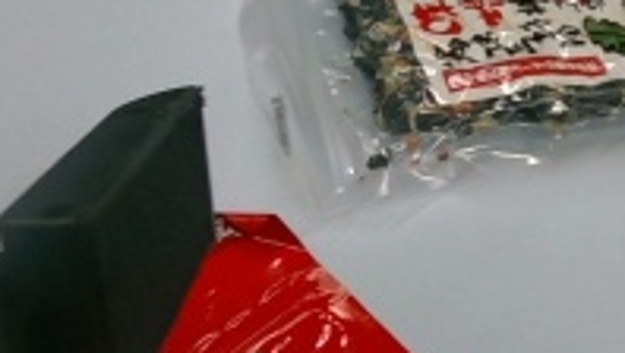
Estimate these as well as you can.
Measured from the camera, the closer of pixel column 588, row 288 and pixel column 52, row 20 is pixel column 588, row 288.
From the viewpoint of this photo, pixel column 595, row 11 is 33.2 centimeters away.
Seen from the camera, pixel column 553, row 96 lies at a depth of 28.7 centimeters.
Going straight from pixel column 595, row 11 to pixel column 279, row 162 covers 18.1 centimeters.
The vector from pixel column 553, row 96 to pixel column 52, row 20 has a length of 23.7 centimeters.
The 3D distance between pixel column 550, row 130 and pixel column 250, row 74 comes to 13.6 centimeters.
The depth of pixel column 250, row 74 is 31.8 centimeters.
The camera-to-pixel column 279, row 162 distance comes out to 28.4 centimeters.
